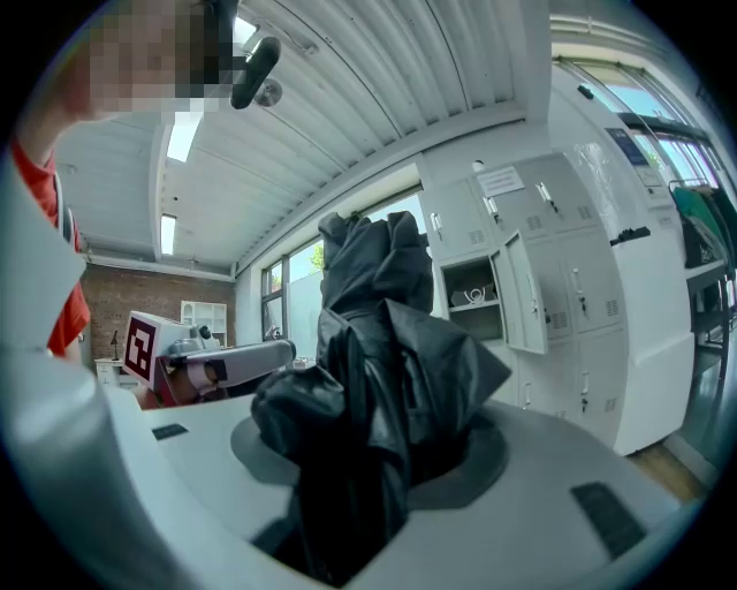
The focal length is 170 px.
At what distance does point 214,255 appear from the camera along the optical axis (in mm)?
2913

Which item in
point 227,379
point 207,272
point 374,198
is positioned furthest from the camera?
point 207,272

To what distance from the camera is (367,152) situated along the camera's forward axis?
5.314ft

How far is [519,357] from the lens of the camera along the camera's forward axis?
58.7 centimetres

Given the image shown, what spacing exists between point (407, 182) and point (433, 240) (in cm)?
130.5

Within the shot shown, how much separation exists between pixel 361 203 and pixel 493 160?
1.491 metres

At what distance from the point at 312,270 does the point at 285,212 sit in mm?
983

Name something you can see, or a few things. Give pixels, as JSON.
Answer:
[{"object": "umbrella", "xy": [375, 382]}]

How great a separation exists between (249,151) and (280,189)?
25.49 inches

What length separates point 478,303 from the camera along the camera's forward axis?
0.766 metres

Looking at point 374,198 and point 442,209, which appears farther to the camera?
point 374,198

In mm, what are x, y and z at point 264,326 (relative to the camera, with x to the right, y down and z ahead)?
(-2116, 663, 3151)

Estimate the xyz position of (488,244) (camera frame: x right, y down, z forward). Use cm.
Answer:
(56.1, -23.0, 71.1)

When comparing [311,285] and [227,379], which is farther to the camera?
[311,285]

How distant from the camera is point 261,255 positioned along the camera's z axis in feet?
9.687

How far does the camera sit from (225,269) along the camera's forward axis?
339.8 cm

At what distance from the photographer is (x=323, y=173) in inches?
71.49

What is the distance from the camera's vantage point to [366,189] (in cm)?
178.4
